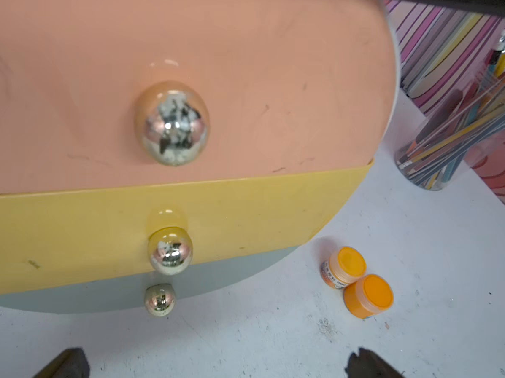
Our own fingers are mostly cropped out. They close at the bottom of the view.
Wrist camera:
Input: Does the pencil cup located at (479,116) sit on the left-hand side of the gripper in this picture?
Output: No
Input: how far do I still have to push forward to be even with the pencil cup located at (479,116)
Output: Close to 29 cm.
